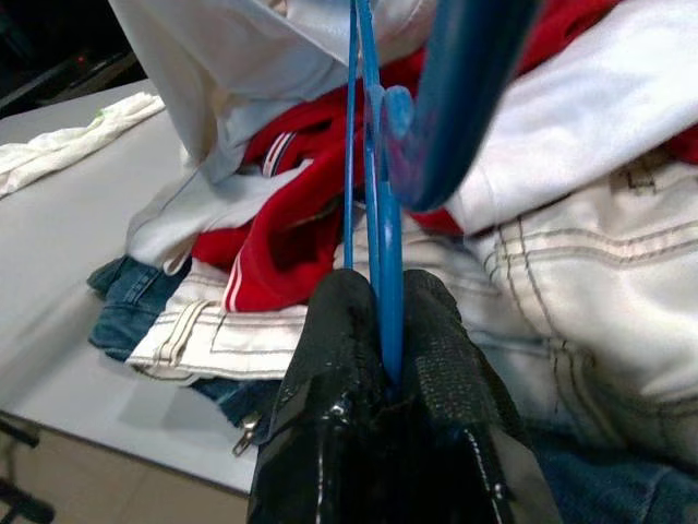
The depth of the spot at pixel (209, 166) exceeds that of the spot at pixel (411, 62) by 12 cm.
As the crow flies, the spot at pixel (64, 273) to the spot at pixel (690, 110) is 47 cm.
From the lens, the spot at pixel (690, 110) is about 14 cm away.
Relative to the camera, the spot at pixel (271, 340) sits at a depth of 22 cm.
From the lens, the spot at pixel (578, 486) is about 14 cm away.
The nearer to the camera, of the spot at pixel (680, 128) and the spot at pixel (64, 273), is the spot at pixel (680, 128).
